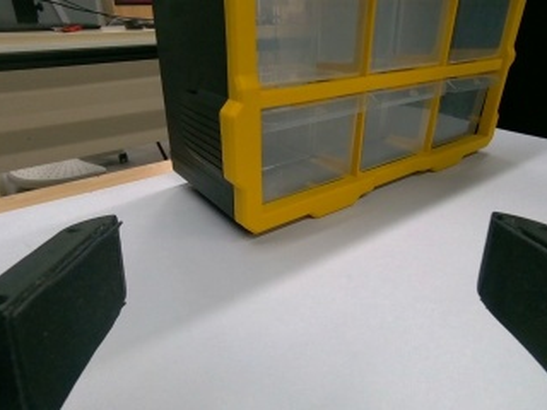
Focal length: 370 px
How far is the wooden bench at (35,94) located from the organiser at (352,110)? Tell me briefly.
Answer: Estimated: 1323 millimetres.
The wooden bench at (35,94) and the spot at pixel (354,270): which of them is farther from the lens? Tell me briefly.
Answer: The wooden bench at (35,94) is further.
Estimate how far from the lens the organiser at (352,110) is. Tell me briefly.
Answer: Depth: 322 millimetres.
